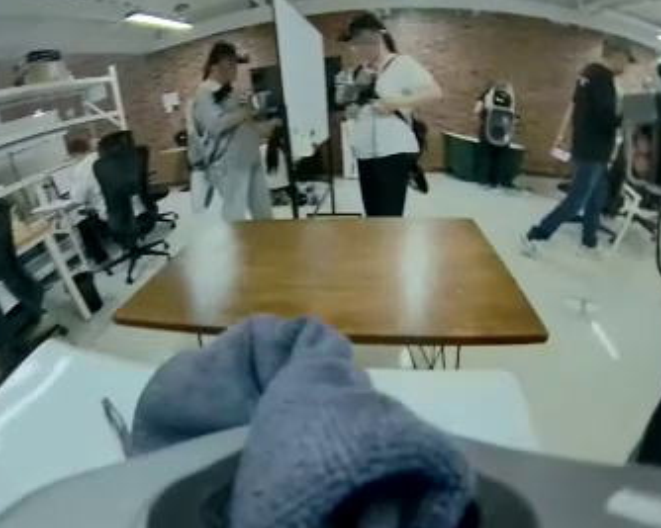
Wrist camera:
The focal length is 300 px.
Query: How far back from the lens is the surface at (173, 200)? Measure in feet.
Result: Roughly 13ft.
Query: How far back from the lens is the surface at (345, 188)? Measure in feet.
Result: Roughly 13ft.
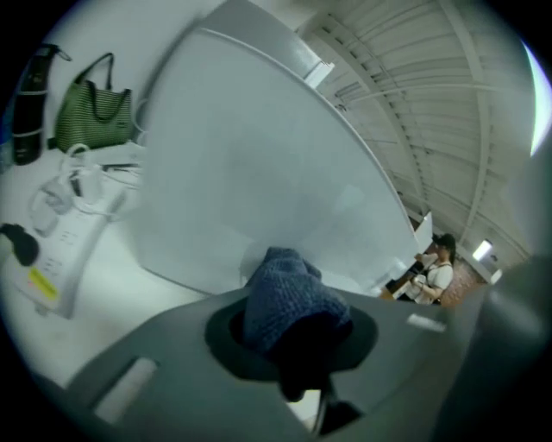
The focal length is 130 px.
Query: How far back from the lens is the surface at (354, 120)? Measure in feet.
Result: Roughly 8ft.
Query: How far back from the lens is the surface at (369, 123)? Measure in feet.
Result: Roughly 7ft.
